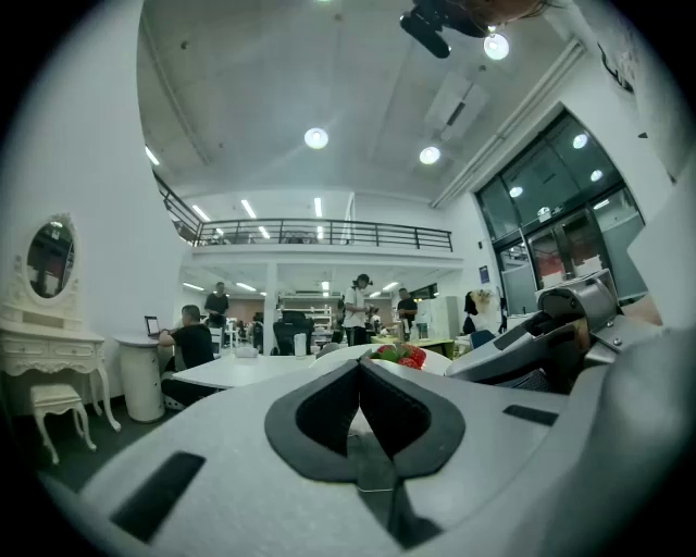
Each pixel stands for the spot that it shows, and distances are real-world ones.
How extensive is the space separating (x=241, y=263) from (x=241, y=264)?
0.361 ft

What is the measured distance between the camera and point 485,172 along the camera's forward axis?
3.43 m

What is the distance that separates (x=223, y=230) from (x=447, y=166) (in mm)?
7808

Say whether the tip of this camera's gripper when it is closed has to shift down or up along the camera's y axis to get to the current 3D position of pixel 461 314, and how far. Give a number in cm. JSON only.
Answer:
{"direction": "down", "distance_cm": 114.5}

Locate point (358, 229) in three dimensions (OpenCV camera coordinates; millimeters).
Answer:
(149, -1480, 4732)

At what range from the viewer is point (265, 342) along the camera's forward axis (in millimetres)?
3287

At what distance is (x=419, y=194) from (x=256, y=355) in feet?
21.47

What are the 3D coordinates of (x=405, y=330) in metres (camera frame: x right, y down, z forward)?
(0.636, 0.630, 1.928)

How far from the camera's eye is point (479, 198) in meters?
4.34

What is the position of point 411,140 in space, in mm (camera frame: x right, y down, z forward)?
(1774, -4217, 3991)

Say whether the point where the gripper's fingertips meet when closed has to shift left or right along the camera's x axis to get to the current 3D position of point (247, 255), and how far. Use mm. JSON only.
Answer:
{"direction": "left", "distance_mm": 2732}

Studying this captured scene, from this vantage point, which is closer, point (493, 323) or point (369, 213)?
point (493, 323)

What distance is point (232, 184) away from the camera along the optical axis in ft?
14.89

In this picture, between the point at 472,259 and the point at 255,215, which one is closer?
the point at 472,259

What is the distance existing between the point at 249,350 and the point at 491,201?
6.63m

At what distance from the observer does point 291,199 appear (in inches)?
233.80

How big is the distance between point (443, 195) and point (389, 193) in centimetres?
187.0

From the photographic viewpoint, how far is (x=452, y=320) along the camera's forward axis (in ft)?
16.21

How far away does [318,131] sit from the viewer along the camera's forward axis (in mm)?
3040

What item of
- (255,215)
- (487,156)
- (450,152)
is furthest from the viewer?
(255,215)

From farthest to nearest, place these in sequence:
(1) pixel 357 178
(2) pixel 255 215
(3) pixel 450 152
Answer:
(2) pixel 255 215
(1) pixel 357 178
(3) pixel 450 152

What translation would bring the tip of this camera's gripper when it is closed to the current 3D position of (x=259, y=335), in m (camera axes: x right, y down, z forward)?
(-2.358, 1.365, 3.572)

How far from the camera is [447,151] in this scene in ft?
12.34

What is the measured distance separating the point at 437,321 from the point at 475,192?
183.36 inches

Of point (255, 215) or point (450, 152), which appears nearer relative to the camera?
point (450, 152)

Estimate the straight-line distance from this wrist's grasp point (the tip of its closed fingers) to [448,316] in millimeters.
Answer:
5888

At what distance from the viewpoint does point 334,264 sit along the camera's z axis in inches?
167.46
